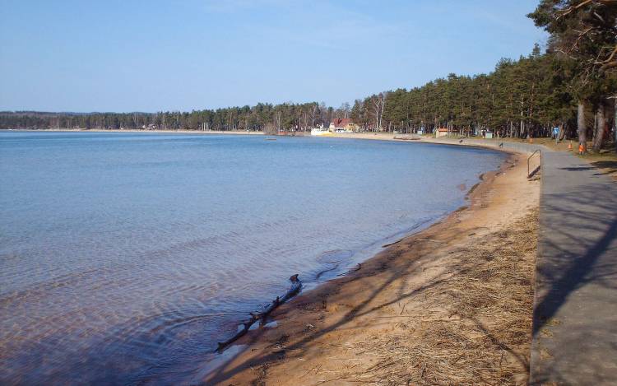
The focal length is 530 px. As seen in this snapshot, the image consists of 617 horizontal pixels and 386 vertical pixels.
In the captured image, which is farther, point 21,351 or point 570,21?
point 570,21

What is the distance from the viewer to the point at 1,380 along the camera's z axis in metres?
6.52

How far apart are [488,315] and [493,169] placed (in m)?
34.4

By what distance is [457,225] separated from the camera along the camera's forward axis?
15180mm

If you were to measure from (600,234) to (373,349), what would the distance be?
4.86m

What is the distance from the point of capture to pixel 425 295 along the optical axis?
26.6 feet

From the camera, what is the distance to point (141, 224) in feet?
58.1

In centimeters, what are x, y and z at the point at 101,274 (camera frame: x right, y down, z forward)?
(-445, 175, 1134)

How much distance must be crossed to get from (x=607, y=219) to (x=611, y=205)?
2.09 metres

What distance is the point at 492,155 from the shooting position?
184ft

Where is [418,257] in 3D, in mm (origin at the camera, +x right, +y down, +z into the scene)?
(2398, 1401, 11516)

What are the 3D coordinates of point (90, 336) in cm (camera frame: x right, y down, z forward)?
(-326, 214, 789)

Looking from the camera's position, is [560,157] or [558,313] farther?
[560,157]

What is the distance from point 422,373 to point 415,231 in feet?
35.4

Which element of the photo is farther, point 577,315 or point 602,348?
point 577,315

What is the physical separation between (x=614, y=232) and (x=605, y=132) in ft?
147

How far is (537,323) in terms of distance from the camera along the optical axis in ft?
16.2

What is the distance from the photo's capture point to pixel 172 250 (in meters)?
13.6

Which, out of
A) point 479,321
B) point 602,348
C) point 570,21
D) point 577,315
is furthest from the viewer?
point 570,21

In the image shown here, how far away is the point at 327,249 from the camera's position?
13508 mm

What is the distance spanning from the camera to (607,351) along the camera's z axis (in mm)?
4242

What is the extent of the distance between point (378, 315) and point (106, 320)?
14.5 feet

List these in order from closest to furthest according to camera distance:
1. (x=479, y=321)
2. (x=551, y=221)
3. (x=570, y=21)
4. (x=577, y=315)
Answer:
(x=577, y=315), (x=479, y=321), (x=551, y=221), (x=570, y=21)
